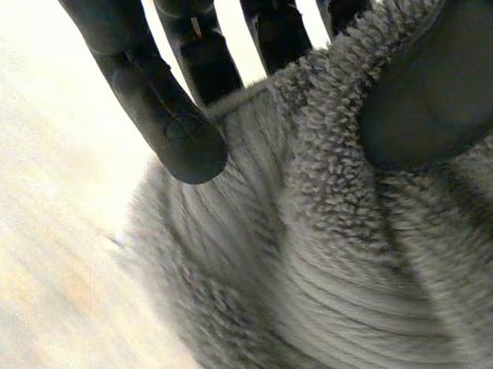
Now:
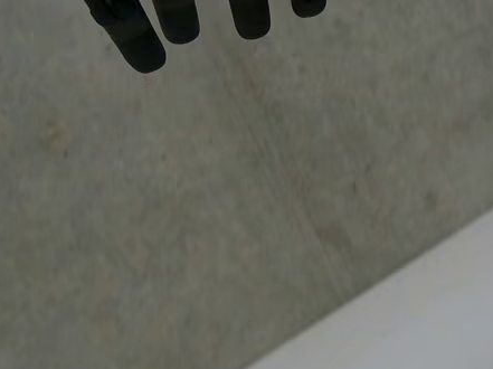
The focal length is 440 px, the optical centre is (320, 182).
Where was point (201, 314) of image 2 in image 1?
out of view
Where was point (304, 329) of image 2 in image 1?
out of view
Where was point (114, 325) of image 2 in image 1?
out of view
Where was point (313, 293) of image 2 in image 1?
out of view
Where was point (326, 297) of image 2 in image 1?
out of view
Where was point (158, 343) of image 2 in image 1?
out of view
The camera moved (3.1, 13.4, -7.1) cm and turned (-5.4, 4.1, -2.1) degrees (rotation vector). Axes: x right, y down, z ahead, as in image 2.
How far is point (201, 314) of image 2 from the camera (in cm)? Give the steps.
Same point in image 1: out of view, so can't triangulate
Depth by eye ≈ 59.8 cm
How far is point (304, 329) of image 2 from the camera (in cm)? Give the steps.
Same point in image 1: out of view, so can't triangulate
Depth by eye ≈ 63.5 cm
